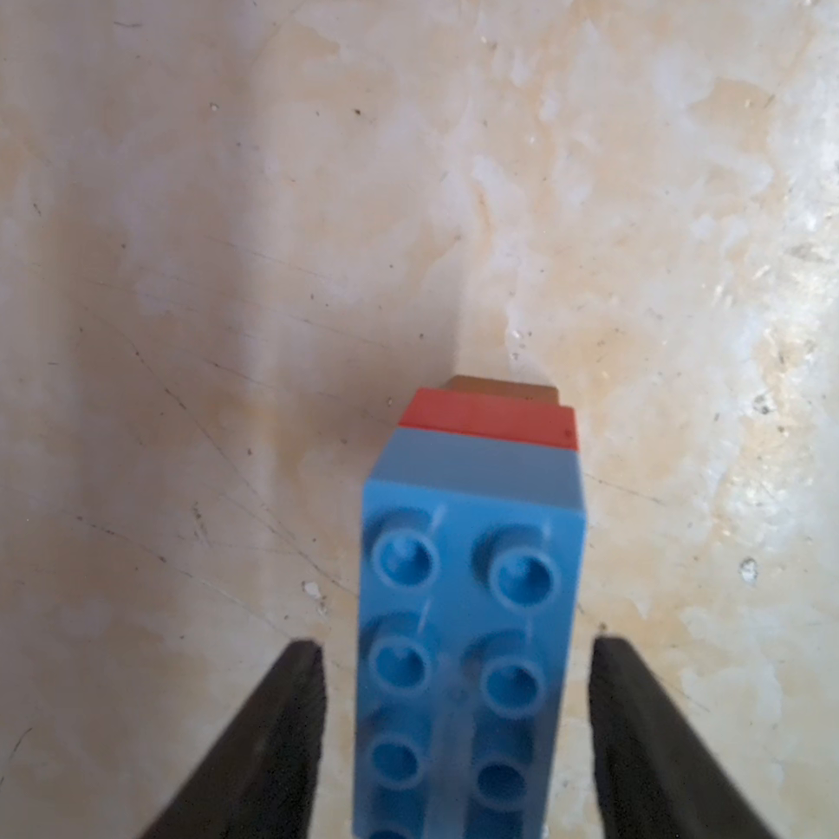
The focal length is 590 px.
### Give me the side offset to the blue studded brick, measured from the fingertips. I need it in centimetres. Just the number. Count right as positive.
0.2

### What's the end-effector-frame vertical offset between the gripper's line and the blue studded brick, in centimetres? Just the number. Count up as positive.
2.3

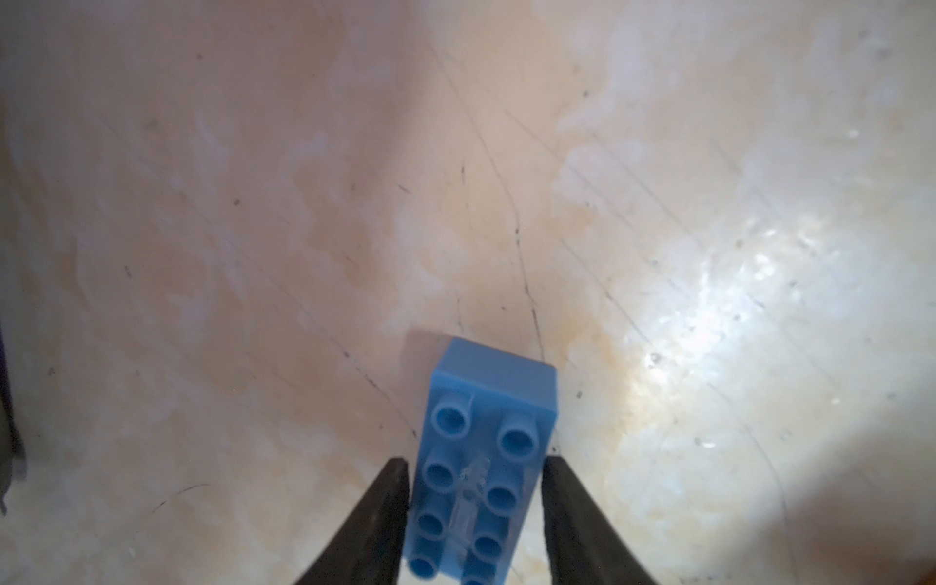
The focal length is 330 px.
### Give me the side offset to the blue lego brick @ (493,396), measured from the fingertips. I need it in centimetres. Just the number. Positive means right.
0.5

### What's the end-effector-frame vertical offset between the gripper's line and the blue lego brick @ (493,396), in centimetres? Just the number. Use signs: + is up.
3.2

